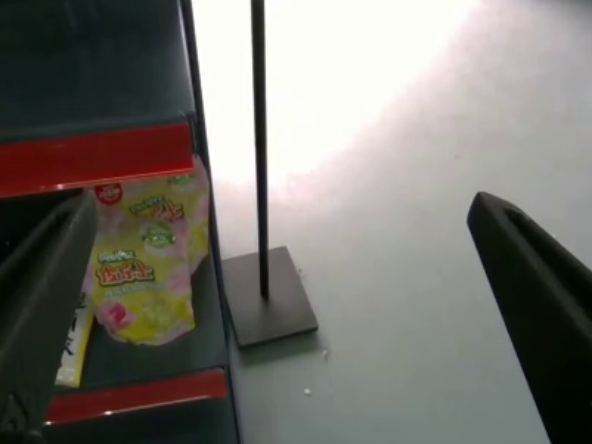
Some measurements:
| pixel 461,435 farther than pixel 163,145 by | 0.80 m |
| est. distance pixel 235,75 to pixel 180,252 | 1.66 m |
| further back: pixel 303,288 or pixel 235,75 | pixel 235,75 |
